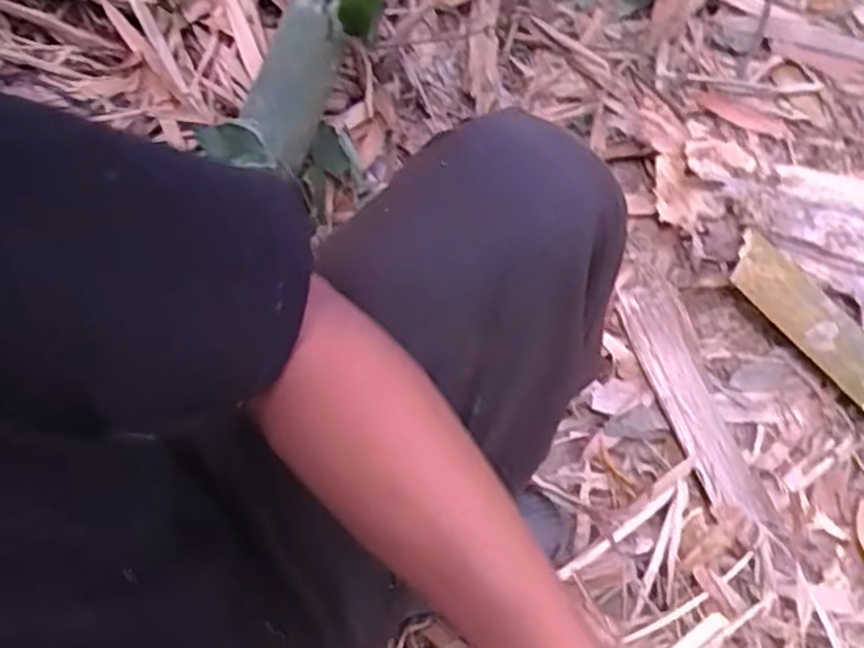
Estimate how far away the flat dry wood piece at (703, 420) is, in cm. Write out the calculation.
Edge pixels: (632, 268), (744, 514)
Physical size ≈ 28.4 cm
Size in pixels = √((744 - 632)² + (514 - 268)²) = 270 px
Focal length ≈ 780 px
Distance = focal length × physical size / size in pixels = 780 × 28.4 / 270 = 82.0 cm
